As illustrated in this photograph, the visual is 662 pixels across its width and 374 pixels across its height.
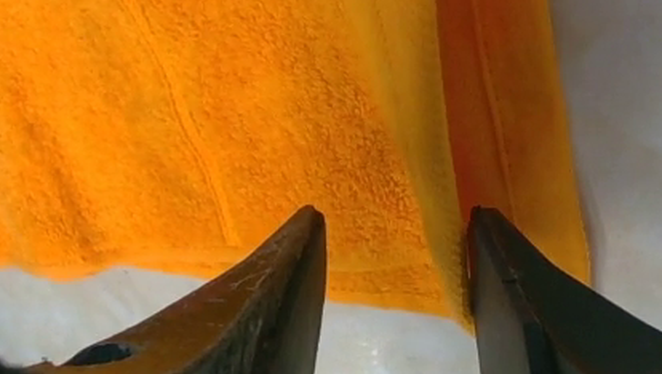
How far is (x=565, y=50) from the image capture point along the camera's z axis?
0.439 ft

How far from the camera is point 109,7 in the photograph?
18.9cm

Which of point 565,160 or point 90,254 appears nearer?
point 565,160

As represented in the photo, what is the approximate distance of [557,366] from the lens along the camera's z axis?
68 mm

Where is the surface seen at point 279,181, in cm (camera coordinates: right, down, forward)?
(-1.3, -0.2, 18.7)

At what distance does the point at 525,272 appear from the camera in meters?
0.10

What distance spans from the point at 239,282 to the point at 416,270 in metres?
0.08

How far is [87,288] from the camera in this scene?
28.8 cm

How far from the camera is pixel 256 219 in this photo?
0.657 ft

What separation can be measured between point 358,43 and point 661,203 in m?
0.07

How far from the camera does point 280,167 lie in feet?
0.60

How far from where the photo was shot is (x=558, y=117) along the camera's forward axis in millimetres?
139

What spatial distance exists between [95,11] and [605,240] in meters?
0.15

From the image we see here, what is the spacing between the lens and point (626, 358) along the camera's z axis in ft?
0.22

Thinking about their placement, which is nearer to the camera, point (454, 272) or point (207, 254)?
point (454, 272)

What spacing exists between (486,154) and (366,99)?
30 millimetres

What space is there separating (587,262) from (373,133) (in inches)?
2.28

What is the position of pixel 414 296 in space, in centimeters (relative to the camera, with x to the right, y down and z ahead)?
(2.2, 2.8, 18.1)

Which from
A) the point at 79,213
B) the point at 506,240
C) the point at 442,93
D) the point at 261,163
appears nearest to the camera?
the point at 506,240

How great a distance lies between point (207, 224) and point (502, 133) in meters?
0.10

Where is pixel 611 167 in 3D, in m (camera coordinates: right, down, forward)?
(0.060, -0.004, 0.142)

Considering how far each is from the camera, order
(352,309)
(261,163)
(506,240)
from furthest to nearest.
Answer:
(352,309) > (261,163) > (506,240)

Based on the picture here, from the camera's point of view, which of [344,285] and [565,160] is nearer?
[565,160]
